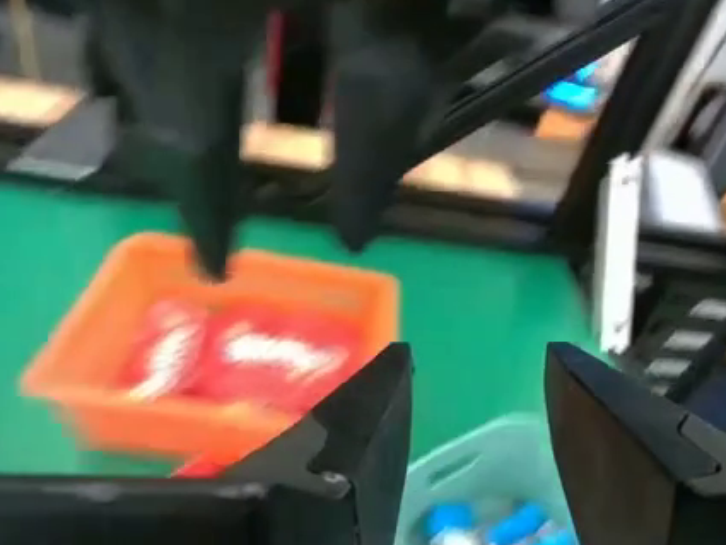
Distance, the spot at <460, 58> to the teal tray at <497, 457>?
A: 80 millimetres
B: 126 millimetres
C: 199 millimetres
C

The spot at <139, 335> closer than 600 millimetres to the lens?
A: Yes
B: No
A

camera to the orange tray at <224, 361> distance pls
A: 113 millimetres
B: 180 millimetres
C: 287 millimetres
C

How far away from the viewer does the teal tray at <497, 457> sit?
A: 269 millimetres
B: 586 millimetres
A

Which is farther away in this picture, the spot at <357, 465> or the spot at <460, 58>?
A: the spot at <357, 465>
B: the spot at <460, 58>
B

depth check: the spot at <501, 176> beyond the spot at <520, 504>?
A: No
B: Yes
B

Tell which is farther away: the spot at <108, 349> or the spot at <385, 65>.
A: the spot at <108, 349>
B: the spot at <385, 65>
A

